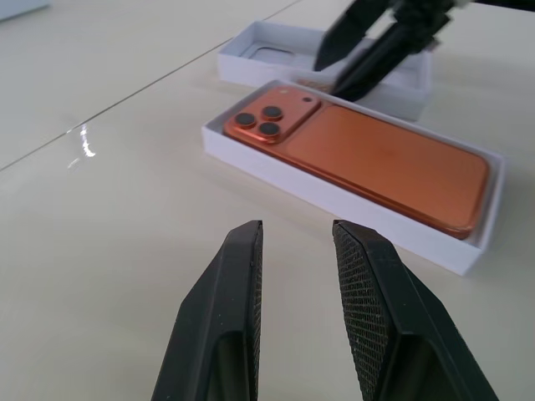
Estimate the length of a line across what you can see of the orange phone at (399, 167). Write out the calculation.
Physical size ≈ 15.6 cm
Edges: (252, 103), (482, 203)
Apparent size = √((482 − 252)² + (203 − 103)²) = 251 px
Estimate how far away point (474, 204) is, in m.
0.176
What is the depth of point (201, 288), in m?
0.068
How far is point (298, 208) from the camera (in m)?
0.202
